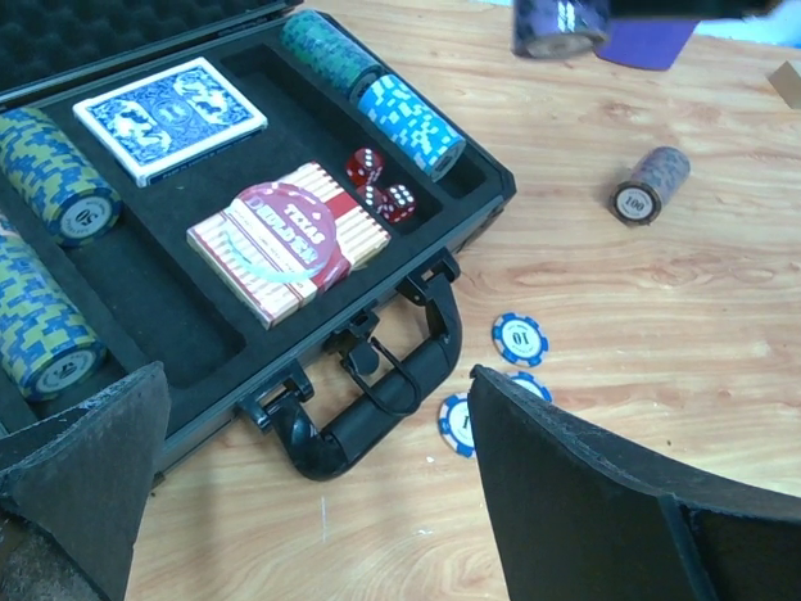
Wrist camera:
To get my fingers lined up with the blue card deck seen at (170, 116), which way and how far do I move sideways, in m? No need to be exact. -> Left by 0.09 m
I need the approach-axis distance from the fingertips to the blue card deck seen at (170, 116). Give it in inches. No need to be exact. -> 8 in
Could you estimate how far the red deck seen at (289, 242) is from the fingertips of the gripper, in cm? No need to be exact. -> 15 cm
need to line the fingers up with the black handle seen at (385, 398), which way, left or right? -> Right
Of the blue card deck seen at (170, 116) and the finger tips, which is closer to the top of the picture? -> The blue card deck seen at (170, 116)
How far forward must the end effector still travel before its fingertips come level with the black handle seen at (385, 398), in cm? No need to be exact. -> 7 cm
